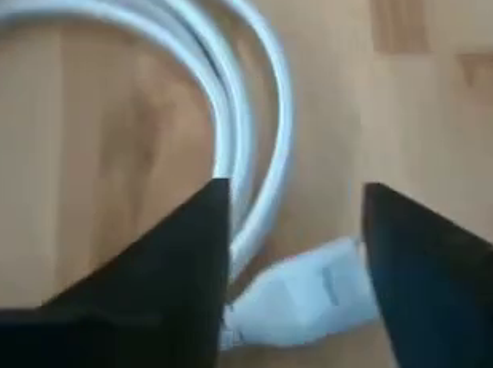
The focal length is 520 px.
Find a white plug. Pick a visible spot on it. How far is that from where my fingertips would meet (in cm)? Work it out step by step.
Where the fingertips would meet: pixel (297, 204), depth ≈ 11.0 cm
White plug: pixel (307, 300), depth ≈ 13.2 cm
Ahead = object depth - fingertip depth = 13.2 - 11.0 = 2.2 cm
Right of the fingertips ≈ 0.4 cm
Down from the fingertips ≈ 2.8 cm
Straight-line distance = √(ahead² + right² + down²) = √(2.2² + 0.4² + 2.8²) = 3.6 cm
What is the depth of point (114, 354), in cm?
4.3
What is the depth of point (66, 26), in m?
0.184
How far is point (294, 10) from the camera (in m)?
0.181
